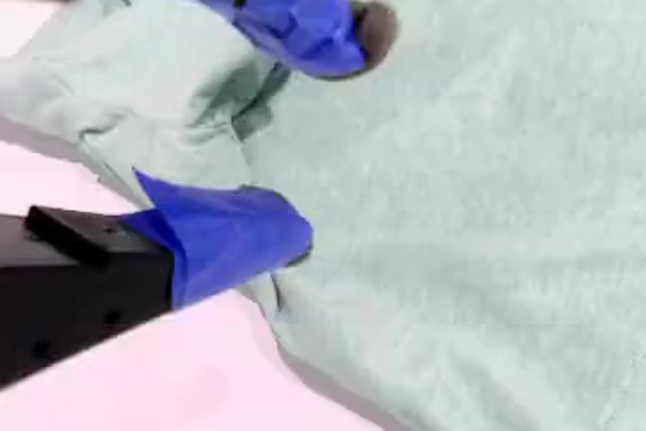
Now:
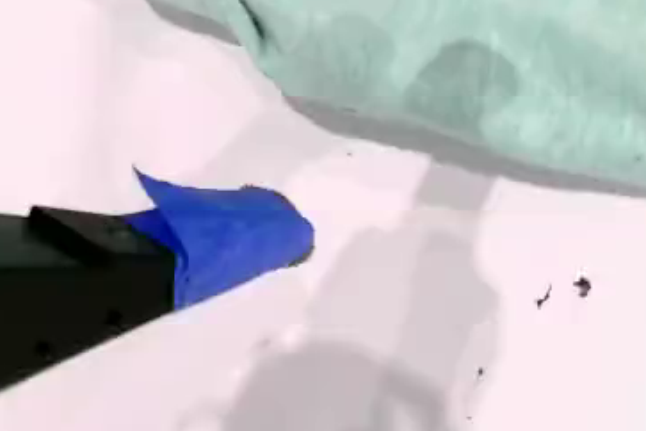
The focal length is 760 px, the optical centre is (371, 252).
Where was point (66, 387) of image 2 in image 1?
out of view
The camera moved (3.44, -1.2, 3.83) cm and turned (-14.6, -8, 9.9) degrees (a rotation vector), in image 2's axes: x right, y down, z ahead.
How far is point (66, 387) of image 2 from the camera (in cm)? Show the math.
Match in image 1: out of view, so can't triangulate
Depth by eye ≈ 19.0 cm
